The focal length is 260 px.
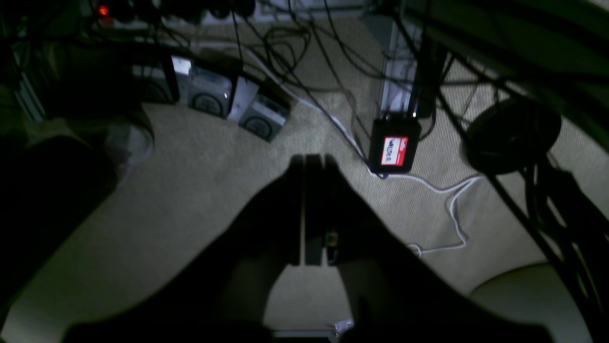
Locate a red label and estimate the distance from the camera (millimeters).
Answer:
(394, 150), 631 millimeters

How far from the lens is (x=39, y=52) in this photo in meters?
0.564

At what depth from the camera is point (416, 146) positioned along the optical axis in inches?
24.63

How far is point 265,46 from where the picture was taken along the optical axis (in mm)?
587

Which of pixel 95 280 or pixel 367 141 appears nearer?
pixel 367 141

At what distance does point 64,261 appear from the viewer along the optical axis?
1.087 meters

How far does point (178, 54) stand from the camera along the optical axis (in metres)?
0.601

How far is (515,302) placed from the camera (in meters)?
0.908

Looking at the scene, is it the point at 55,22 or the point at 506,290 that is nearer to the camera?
the point at 55,22

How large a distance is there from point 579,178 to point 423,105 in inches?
23.61

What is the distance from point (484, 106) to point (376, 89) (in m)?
0.282

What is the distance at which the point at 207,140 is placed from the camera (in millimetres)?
718

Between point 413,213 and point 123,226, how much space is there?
103.7 centimetres

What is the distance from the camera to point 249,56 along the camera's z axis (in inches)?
23.68

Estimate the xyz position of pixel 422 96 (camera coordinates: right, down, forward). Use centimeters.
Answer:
(25.2, -17.3, 57.8)

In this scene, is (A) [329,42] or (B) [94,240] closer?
(A) [329,42]

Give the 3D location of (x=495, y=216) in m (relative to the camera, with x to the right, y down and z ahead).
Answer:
(0.621, 0.141, 0.859)

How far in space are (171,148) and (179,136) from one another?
0.176 feet
